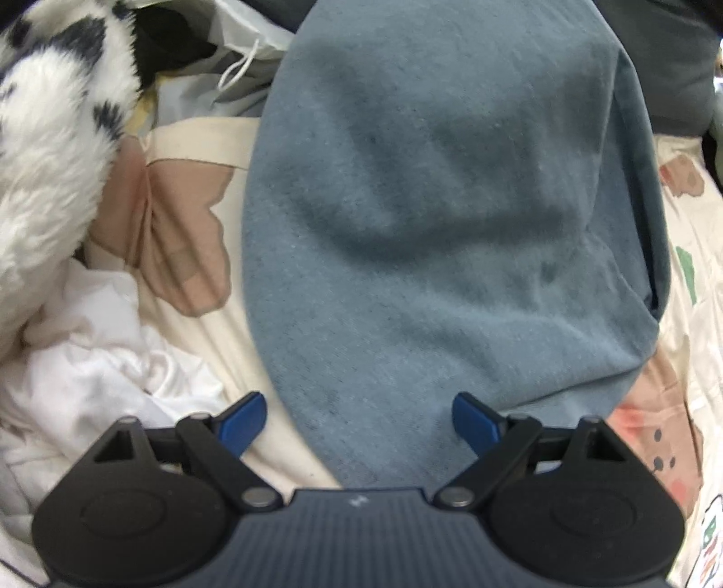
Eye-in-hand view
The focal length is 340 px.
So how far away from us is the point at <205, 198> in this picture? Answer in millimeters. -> 180 millimetres.
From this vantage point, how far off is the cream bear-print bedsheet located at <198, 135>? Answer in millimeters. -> 181 millimetres.
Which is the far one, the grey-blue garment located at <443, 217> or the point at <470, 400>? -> The grey-blue garment located at <443, 217>.
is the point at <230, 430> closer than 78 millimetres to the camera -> No.
